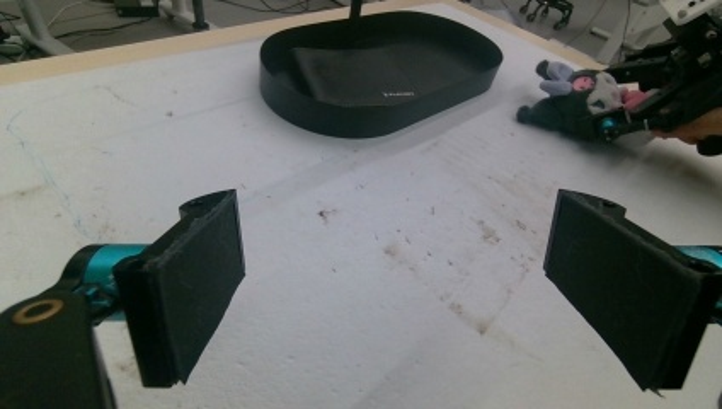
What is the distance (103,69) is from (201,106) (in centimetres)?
10.1

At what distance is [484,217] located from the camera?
0.891 feet

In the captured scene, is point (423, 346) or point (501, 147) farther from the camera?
point (501, 147)

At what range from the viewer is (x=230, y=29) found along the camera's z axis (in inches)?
16.42

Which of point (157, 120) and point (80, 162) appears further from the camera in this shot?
point (157, 120)

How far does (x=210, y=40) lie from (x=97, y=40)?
1.61 meters

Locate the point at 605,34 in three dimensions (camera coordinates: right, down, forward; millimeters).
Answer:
(1820, -1265, 2731)

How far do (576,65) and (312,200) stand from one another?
48.6 centimetres

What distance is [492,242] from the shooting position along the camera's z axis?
25.5 cm

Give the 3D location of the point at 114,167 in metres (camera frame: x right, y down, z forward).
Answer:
(-0.163, -0.024, 0.243)

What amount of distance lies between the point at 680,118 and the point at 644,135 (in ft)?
0.13

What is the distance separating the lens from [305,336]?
0.614 feet

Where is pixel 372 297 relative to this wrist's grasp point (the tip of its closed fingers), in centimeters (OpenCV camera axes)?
(-0.3, 4.5, 9.6)

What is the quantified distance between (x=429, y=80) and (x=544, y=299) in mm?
268

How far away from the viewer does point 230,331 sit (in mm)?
182

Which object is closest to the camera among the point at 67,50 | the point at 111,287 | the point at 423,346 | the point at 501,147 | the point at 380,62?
the point at 111,287

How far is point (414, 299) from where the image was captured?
21.3 centimetres

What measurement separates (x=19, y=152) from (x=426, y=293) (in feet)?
0.90

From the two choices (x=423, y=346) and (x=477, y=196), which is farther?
(x=477, y=196)

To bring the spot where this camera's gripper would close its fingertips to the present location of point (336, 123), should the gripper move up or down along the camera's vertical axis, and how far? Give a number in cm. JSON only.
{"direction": "up", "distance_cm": 7.3}

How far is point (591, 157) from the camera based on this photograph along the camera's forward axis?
0.36 metres

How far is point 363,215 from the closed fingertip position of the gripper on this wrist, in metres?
0.14

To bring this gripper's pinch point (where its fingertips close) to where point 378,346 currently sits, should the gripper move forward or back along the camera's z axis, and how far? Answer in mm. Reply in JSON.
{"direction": "forward", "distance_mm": 77}

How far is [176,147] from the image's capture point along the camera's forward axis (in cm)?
26.7

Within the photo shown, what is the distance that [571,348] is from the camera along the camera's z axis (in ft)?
0.68

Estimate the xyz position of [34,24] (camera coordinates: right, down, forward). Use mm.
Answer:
(-1153, -636, 1300)

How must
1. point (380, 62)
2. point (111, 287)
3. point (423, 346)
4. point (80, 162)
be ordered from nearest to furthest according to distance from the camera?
point (111, 287) → point (423, 346) → point (80, 162) → point (380, 62)
